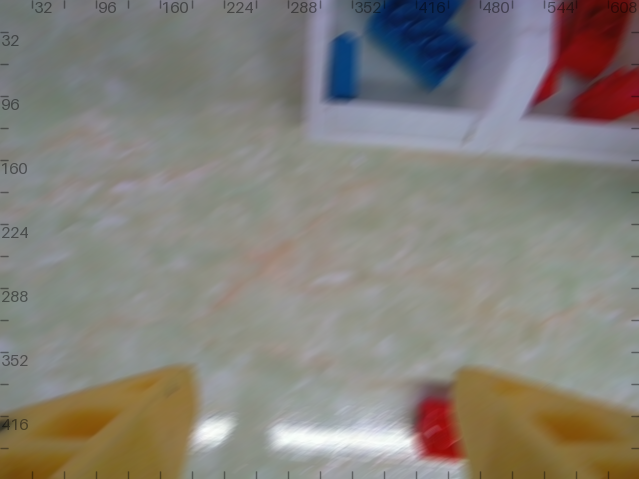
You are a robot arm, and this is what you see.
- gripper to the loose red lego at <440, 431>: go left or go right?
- Right.
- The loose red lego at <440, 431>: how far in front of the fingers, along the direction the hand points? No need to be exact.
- 10 cm.
